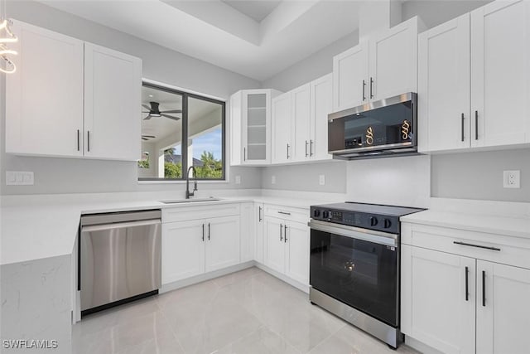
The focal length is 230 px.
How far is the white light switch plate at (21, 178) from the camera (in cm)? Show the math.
Opposite edges: (5, 178), (34, 178)
Real size ≈ 27.4 cm
Size in the image = 34 - 5 = 29 px
Depth = focal length × real size / size in the image = 230 × 27.4 / 29 = 217.3 cm
